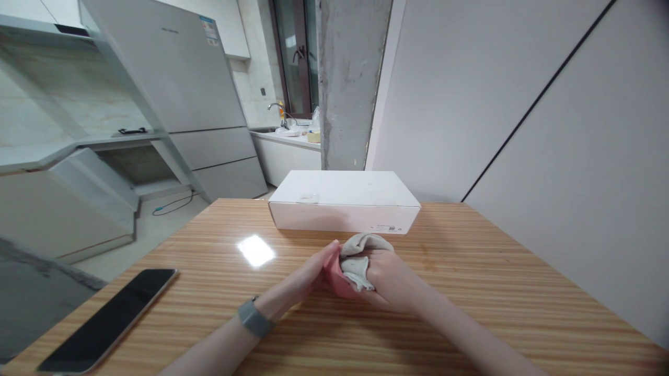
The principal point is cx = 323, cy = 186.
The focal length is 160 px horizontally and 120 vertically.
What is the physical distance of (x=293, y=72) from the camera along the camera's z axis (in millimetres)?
1662

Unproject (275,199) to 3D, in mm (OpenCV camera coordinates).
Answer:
(-116, 43, 392)

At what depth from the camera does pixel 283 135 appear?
1.255 m

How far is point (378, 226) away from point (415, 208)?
104 millimetres

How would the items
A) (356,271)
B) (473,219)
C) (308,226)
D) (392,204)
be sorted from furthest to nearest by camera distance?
(473,219) > (308,226) > (392,204) > (356,271)

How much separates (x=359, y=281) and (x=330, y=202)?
196 mm

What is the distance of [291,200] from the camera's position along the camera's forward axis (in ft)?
1.272

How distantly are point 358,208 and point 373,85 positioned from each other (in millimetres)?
510

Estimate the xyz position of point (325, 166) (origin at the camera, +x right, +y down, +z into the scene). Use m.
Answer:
(0.012, -0.140, 0.889)

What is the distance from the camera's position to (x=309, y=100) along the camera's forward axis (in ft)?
5.324

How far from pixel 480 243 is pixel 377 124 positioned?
22.98 inches

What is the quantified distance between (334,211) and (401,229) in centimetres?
18.9

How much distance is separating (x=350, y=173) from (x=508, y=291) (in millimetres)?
457

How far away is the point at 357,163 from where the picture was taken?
2.372 feet

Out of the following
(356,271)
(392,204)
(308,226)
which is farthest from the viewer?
(308,226)

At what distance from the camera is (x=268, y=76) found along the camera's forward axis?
1.754 m

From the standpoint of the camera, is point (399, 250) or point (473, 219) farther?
point (473, 219)

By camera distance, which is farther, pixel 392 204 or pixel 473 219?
pixel 473 219

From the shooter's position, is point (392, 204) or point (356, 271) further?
point (392, 204)

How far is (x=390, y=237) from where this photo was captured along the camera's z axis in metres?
0.423

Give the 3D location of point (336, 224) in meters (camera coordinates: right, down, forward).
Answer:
(0.032, 0.129, 0.410)

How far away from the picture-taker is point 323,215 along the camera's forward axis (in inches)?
15.30

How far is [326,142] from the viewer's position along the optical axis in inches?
31.01
